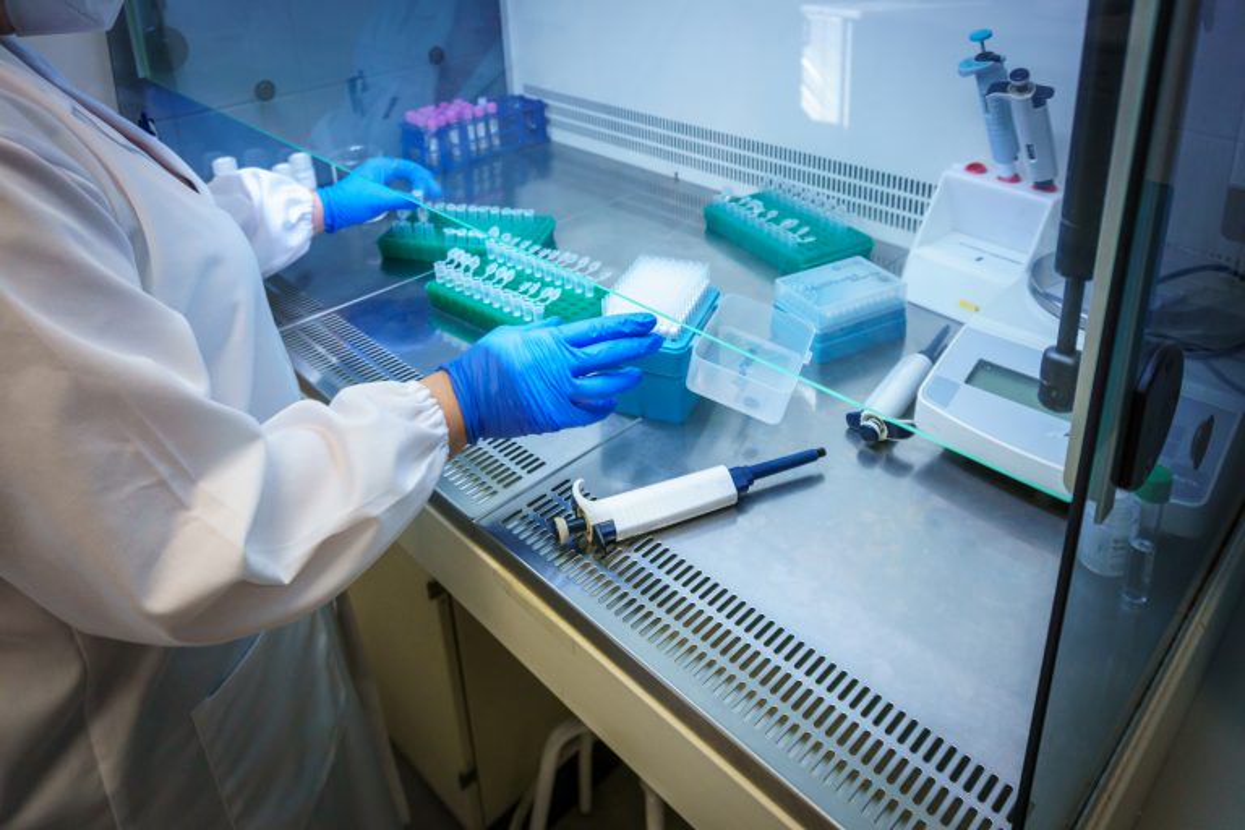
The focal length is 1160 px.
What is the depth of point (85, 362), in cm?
72.1
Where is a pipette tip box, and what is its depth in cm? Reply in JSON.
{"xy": [670, 372], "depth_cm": 107.1}
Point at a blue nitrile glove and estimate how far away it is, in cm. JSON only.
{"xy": [548, 373], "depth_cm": 98.3}
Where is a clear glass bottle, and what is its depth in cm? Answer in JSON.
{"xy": [1145, 535], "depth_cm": 73.4}
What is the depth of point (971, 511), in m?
0.971
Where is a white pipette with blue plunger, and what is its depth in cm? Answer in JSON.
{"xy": [665, 503], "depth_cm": 98.5}
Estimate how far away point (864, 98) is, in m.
1.113
